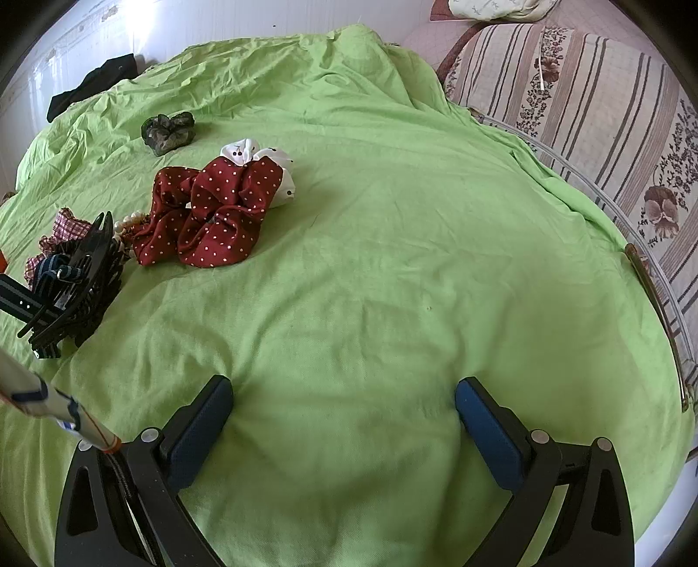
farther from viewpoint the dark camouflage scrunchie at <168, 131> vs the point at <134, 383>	The dark camouflage scrunchie at <168, 131>
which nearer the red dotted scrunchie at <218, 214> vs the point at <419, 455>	The point at <419, 455>
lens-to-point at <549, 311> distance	5 inches
